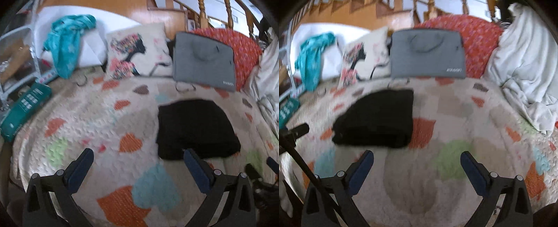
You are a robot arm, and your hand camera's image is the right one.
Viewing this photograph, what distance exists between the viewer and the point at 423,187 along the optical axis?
0.132 meters

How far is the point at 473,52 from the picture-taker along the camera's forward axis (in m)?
0.458

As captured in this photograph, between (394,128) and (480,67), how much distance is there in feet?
2.067

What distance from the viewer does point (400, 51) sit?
45.4cm

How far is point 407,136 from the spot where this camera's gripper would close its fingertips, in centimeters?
5.0

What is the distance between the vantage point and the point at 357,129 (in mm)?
174

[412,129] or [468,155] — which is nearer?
[468,155]

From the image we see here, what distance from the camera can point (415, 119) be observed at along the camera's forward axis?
257mm

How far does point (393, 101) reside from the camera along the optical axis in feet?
0.763

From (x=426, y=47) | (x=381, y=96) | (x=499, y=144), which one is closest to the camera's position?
(x=499, y=144)

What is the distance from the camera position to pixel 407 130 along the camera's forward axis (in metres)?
0.176

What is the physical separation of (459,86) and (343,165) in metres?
0.453

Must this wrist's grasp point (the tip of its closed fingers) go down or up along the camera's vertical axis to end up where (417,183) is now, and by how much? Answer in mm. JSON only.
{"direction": "down", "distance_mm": 56}

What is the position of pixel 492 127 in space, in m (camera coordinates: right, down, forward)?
(0.196, 0.019, 0.230)

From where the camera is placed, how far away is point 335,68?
547 millimetres

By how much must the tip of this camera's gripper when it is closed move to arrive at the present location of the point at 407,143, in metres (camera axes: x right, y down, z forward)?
(-0.018, 0.005, 0.058)

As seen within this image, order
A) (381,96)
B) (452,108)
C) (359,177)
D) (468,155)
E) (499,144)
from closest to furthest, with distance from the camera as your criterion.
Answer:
1. (359,177)
2. (468,155)
3. (499,144)
4. (381,96)
5. (452,108)

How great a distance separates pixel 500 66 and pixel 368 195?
2.108 feet

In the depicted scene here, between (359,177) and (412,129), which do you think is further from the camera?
(412,129)

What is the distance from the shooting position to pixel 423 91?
14.56 inches

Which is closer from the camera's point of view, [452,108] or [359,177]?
[359,177]

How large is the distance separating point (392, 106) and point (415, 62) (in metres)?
0.352

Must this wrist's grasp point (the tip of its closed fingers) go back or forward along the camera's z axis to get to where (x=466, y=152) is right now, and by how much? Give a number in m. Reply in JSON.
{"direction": "back", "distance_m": 0.032}

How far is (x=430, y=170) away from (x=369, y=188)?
0.331 feet

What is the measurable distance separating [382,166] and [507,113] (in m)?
0.382

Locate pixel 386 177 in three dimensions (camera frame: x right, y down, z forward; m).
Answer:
(-0.048, 0.089, 0.147)

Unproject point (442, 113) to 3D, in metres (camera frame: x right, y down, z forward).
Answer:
(0.067, -0.018, 0.274)
